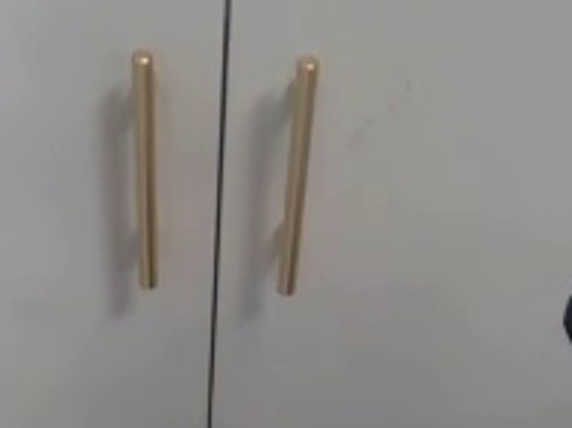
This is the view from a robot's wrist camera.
Estimate how far from the lens pixel (236,142) is. [centimetres] No need to be exact. 53 centimeters.
Calculate the distance from pixel (415,159) to pixel (221,145). [centimetres] No need to be exact. 10 centimeters.
distance from camera to pixel (221,145)? [centimetres] No need to be exact. 53 centimeters.
